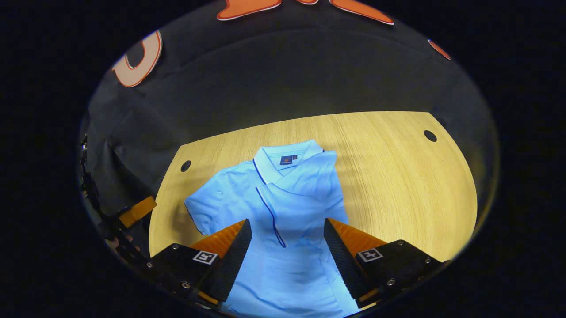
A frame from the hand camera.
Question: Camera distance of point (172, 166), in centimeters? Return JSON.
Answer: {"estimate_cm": 46}

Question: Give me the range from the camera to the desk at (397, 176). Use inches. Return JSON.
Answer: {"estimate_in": 9}

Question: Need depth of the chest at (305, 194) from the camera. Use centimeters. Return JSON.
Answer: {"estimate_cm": 27}

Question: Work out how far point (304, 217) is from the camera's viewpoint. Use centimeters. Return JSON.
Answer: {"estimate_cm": 24}

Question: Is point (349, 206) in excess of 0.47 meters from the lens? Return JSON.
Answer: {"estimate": false}

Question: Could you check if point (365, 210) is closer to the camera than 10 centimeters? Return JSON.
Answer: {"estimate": false}

